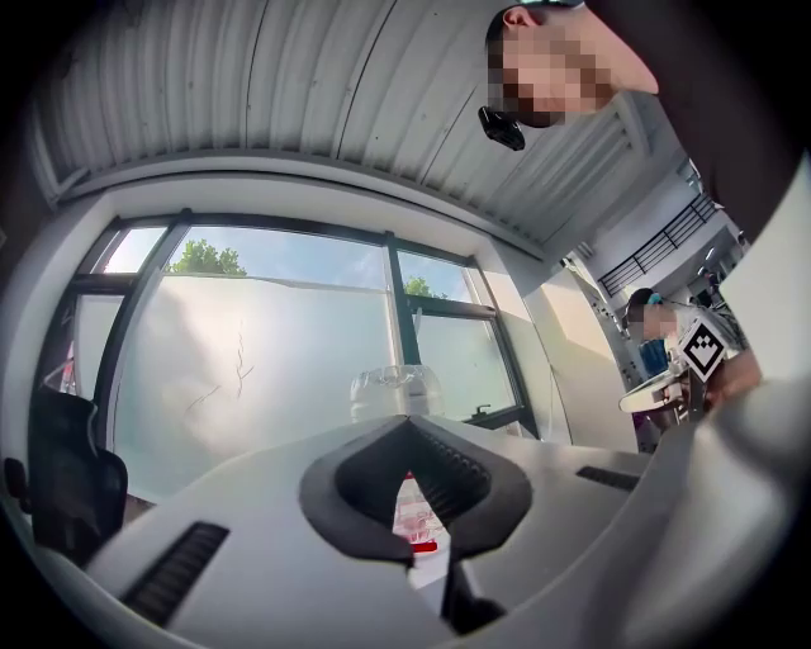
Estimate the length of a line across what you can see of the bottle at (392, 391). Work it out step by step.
Real size ≈ 22.0 cm
Opposite edges: (350, 395), (440, 388)
Size in the image = √((440 - 350)² + (395 - 388)²) = 90 px
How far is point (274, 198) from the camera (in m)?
1.044
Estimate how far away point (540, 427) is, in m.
1.106
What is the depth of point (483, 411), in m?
1.110
